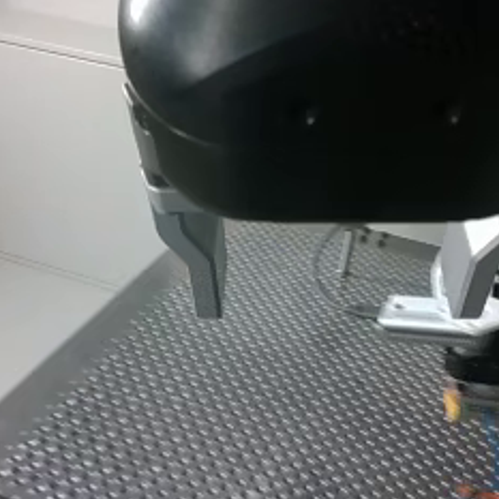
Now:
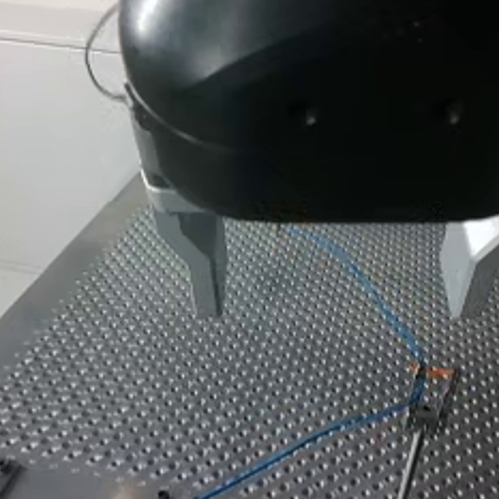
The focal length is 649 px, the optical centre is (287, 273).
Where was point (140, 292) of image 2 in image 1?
[192, 340]
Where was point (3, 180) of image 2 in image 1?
[84, 197]
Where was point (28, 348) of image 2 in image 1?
[74, 387]
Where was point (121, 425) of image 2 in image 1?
[150, 485]
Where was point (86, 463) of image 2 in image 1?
out of view
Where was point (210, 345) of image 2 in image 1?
[254, 409]
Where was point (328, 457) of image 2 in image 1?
out of view
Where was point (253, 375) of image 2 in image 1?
[294, 449]
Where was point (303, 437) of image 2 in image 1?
out of view
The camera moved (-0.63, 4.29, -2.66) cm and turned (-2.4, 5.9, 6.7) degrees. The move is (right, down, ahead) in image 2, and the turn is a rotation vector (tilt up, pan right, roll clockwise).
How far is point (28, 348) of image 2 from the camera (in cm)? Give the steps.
In image 1: (74, 387)
Lens distortion: small
Corrected for the turn = (74, 387) rotated by (2.4, -5.9, -6.7) degrees = (13, 392)
Disparity in y = 392 - 348 = 44 px
Pixels from centre = 392 - 273 = 119 px
Depth = (focal length * move down - pixels from centre * move ahead) / disparity = (649 * 4.29 - 119 * (-2.66)) / 44 = (2784.21 - (-316.54)) / 44 = 3100.75 / 44 = 70.5 cm
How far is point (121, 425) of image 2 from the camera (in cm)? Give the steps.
In image 1: (150, 485)
Lens distortion: small
Corrected for the turn = (150, 485) rotated by (2.4, -5.9, -6.7) degrees = (106, 479)
Disparity in y = 479 - 425 = 54 px
Pixels from centre = 479 - 273 = 206 px
Depth = (focal length * move down - pixels from centre * move ahead) / disparity = (649 * 4.29 - 206 * (-2.66)) / 54 = (2784.21 - (-547.96)) / 54 = 3332.17 / 54 = 61.7 cm
